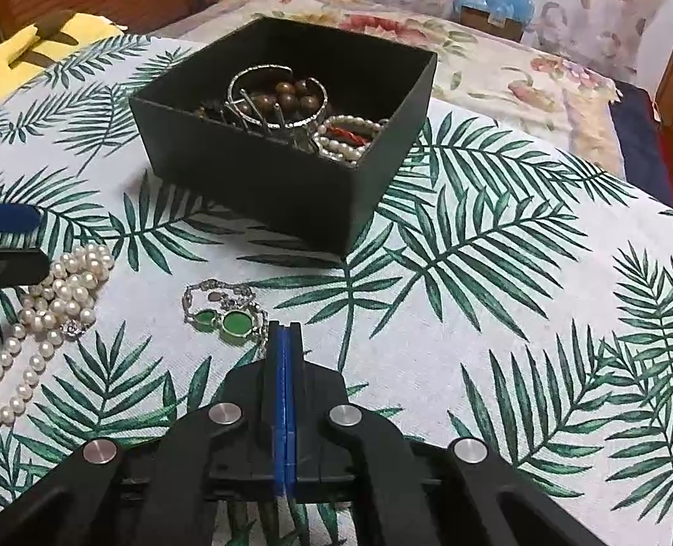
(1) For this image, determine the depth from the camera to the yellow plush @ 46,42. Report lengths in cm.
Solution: It's about 47.8 cm away.
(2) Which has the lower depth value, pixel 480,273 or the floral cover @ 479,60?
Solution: pixel 480,273
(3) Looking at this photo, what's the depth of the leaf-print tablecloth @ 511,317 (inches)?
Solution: Roughly 6.9 in.
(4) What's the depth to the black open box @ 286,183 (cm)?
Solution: I'd say 16.5 cm.
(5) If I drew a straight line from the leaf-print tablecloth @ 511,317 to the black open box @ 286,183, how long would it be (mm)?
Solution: Around 121 mm.
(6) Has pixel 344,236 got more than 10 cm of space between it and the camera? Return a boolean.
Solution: true
